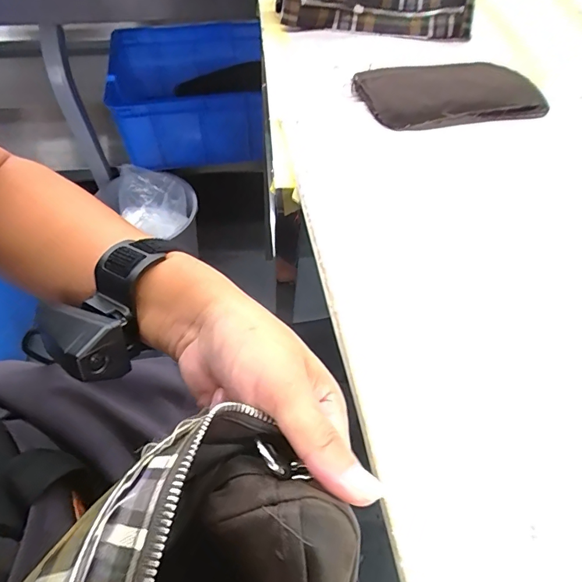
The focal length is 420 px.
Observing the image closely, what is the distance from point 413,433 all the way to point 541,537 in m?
0.297

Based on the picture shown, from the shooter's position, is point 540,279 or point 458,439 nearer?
point 540,279

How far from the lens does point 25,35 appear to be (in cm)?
86.7

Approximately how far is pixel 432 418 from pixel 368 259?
1.375 ft

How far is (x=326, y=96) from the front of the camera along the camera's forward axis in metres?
0.573

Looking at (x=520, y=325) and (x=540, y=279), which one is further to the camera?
(x=520, y=325)

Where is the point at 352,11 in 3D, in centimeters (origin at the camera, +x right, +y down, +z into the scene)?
(9.1, -41.0, 61.3)

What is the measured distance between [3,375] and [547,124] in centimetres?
63.2

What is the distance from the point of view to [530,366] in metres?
0.854

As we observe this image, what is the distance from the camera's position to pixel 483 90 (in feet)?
1.562

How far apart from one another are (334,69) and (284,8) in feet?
0.400

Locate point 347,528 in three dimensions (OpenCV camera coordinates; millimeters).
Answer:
(23, 95, 168)

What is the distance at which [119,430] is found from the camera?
1.130ft

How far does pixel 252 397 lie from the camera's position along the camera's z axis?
197 mm

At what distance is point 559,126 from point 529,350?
486mm

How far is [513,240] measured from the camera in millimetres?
714

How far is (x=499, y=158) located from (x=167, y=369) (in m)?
0.497

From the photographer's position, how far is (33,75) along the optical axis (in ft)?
2.994

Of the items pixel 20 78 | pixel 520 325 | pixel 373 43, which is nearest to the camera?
pixel 373 43

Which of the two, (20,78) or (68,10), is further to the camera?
(20,78)

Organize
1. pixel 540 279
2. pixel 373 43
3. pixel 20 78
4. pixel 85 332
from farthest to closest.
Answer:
pixel 20 78, pixel 540 279, pixel 373 43, pixel 85 332

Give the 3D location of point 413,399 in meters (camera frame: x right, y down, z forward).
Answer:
(0.282, 0.250, 0.962)

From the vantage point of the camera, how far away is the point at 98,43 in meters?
1.179
